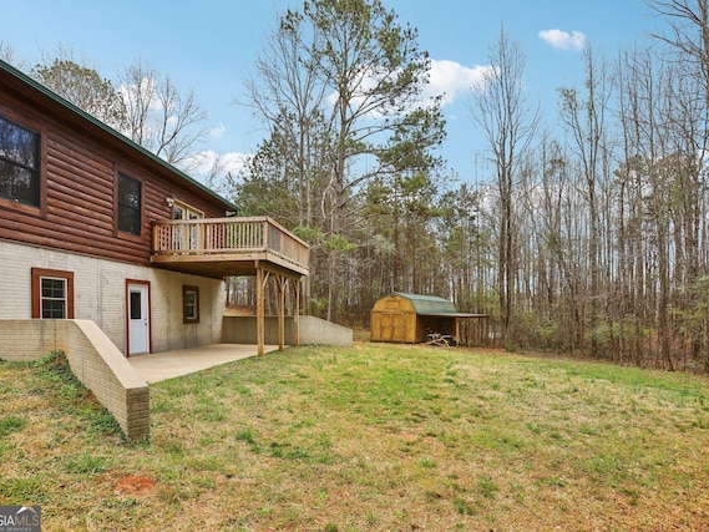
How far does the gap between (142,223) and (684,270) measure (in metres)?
16.8

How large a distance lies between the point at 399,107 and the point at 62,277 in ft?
46.6

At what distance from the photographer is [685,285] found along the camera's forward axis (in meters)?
12.1

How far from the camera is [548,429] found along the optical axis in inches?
220

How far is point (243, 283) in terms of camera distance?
112 feet

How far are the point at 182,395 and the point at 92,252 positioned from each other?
455 cm

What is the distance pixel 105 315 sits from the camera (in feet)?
29.7

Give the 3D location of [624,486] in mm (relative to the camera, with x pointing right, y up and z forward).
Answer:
(2603, -2121, 3953)

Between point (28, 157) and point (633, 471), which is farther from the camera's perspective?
point (28, 157)

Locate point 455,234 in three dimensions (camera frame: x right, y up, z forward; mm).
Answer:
(5794, 1791, 23687)

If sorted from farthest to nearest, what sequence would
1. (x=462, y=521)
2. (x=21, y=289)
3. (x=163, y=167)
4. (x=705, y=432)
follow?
(x=163, y=167) → (x=21, y=289) → (x=705, y=432) → (x=462, y=521)

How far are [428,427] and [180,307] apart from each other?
29.3 ft

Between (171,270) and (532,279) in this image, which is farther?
(532,279)

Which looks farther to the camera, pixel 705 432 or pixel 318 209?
pixel 318 209

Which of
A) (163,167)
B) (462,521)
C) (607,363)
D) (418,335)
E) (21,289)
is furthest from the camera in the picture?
(418,335)

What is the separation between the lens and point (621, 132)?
15726mm

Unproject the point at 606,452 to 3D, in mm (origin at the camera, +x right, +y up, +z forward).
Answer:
(2928, -2172, 4781)

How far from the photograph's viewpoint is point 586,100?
16.6 m

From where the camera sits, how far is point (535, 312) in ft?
60.6

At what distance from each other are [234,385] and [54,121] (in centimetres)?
590

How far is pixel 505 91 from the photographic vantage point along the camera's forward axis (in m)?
18.3

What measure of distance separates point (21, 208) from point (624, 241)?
1827 centimetres

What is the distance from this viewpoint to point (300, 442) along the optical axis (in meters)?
4.63
